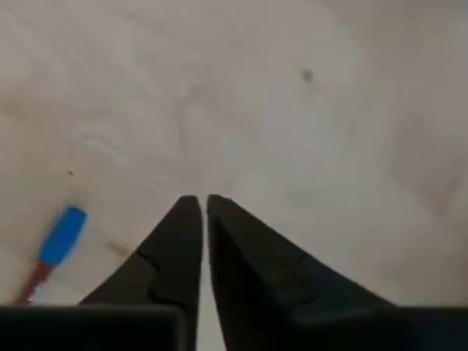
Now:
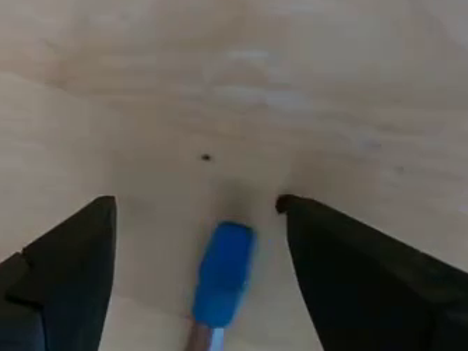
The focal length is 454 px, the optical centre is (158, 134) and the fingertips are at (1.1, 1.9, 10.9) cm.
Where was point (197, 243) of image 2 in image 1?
[51, 218]
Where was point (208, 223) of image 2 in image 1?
[61, 207]
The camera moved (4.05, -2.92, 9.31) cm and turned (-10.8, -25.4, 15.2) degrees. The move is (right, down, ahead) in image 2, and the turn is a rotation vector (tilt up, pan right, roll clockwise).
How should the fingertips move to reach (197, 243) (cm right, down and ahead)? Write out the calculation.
Match in image 1: (51, 218)
Lens distortion: small
Corrected for the turn = (51, 218) rotated by (10.8, 25.4, -15.2) degrees = (268, 129)
Parallax in y = 129 - 243 = -114 px
Pixels from centre = 129 - 134 = -5 px
Depth = (focal length × move down - pixels from centre × move ahead) / parallax = (454 × (-2.92) - (-5) × 9.31) / (-114) = (-1325.68 - (-46.55)) / (-114) = -1279.13 / (-114) = 11.2 cm
Right of the camera = (x - centre x) × depth / focal length = (197 - 158) × 11.2 / 454 = 1.0 cm
Down from the camera = (y - centre y) × depth / focal length = (243 - 134) × 11.2 / 454 = 2.7 cm
Offset = (right, down, depth) - fingertips = (1.0, 2.7, 11.2) - (1.1, 1.9, 10.9) = (-0.1, 0.8, 0.3) cm
If I closed now, would that point be between the fingertips? yes
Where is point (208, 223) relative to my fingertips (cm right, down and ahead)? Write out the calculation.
Match in image 1: (61, 207)
Lens distortion: small
Corrected for the turn = (61, 207) rotated by (10.8, 25.4, -15.2) degrees = (275, 116)
Parallax in y = 116 - 223 = -107 px
Pixels from centre = 116 - 134 = -18 px
Depth = (focal length × move down - pixels from centre × move ahead) / parallax = (454 × (-2.92) - (-18) × 9.31) / (-107) = (-1325.68 - (-167.58)) / (-107) = -1158.1 / (-107) = 10.8 cm
Right of the camera = (x - centre x) × depth / focal length = (208 - 158) × 10.8 / 454 = 1.2 cm
Down from the camera = (y - centre y) × depth / focal length = (223 - 134) × 10.8 / 454 = 2.1 cm
Offset = (right, down, depth) - fingertips = (1.2, 2.1, 10.8) - (1.1, 1.9, 10.9) = (0.1, 0.2, -0.1) cm
If I closed now, would that point be between the fingertips? yes
